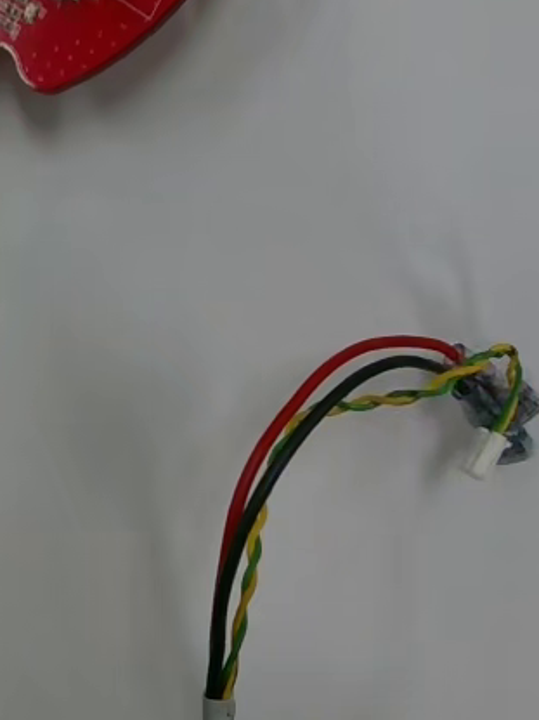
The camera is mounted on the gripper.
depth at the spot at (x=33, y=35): 10.2 centimetres
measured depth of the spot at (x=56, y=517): 13.2 centimetres
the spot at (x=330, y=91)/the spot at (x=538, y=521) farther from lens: the spot at (x=538, y=521)
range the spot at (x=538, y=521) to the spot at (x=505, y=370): 3.4 centimetres
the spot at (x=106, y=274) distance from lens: 12.3 centimetres
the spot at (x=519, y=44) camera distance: 12.0 centimetres
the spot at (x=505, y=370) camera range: 13.0 centimetres
